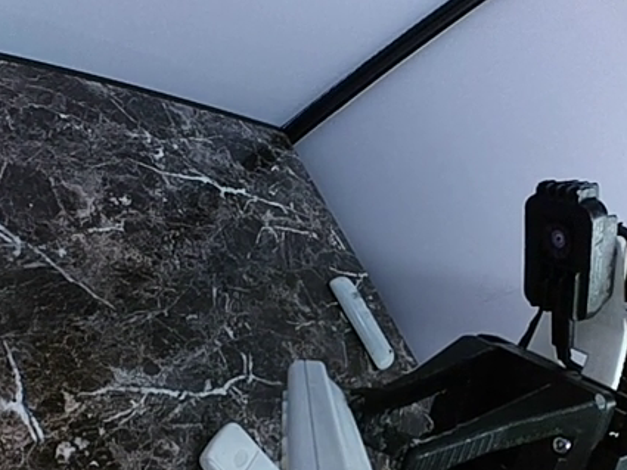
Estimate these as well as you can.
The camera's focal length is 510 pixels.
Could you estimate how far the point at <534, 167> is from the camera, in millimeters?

778 mm.

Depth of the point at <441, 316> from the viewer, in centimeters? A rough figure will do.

85 cm.

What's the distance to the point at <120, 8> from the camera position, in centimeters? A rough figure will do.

50 cm.

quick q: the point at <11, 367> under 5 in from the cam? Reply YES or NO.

NO.

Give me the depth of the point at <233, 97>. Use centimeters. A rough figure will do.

78 cm.

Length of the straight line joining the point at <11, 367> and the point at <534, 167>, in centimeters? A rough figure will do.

78 cm.

